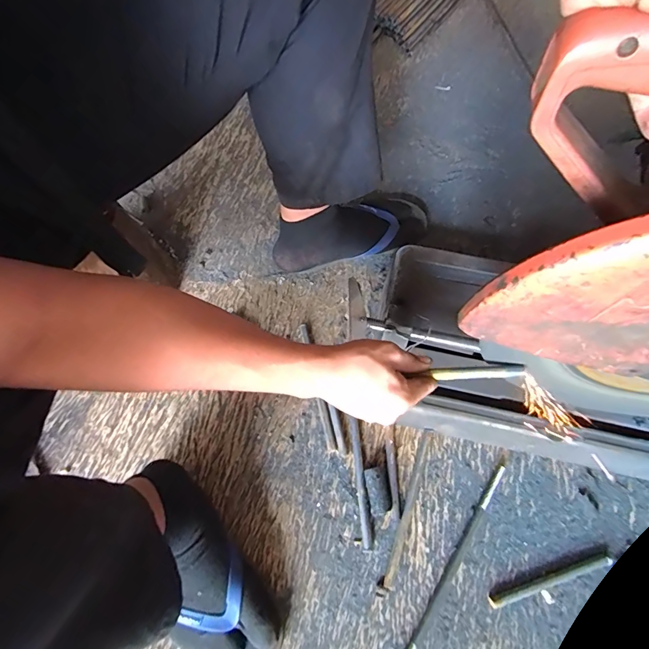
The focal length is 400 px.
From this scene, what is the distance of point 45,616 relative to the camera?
0.709 feet

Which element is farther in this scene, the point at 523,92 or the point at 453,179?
the point at 523,92

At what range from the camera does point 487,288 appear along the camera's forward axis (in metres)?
0.286

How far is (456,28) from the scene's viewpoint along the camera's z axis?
0.911 m

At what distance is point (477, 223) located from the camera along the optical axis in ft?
2.356

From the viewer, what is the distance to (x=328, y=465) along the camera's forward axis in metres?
0.547

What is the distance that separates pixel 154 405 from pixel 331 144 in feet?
1.425

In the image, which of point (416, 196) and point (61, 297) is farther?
point (416, 196)

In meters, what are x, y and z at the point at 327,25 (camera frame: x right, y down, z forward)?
(0.003, -0.275, 0.367)

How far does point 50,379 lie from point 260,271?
0.447 m

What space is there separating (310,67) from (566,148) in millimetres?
255

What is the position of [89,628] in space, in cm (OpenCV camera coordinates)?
(-14.4, 18.7, 24.5)

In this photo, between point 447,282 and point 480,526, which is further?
point 447,282

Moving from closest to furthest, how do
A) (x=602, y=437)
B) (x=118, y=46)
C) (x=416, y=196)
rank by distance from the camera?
(x=118, y=46) → (x=602, y=437) → (x=416, y=196)

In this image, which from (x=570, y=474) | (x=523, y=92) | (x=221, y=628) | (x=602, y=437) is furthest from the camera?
(x=523, y=92)

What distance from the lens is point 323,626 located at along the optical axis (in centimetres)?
47.1

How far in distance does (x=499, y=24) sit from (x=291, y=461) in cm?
104.9

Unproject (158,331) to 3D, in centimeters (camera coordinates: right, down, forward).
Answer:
(-11.9, 0.5, 28.6)

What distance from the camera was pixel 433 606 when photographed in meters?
0.479

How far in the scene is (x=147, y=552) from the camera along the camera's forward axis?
1.045 feet

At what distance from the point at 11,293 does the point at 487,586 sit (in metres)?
0.570

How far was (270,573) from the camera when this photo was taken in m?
0.493

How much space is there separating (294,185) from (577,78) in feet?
1.118
